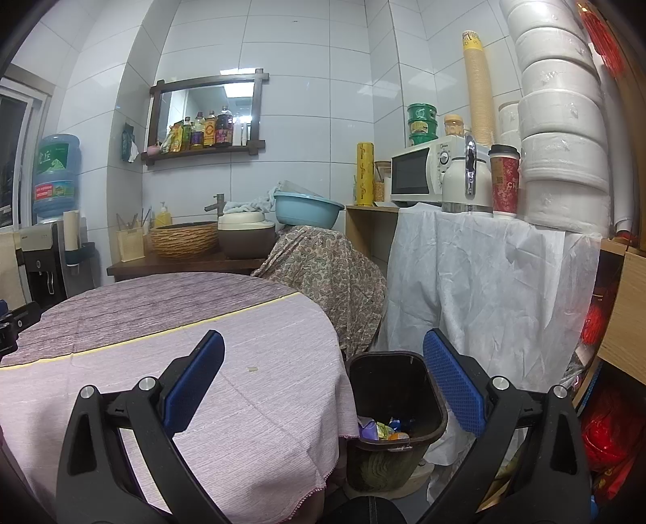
What distance separates point (408, 462) from the trash at (382, 430)?
A: 13.1in
B: 21.0in
C: 8.2in
D: 33.6in
C
point (281, 350) further from lens than the trash at (382, 430)
A: Yes
B: No
B
Depth reading at point (491, 108)?
A: 28.4in
B: 16.7in
A
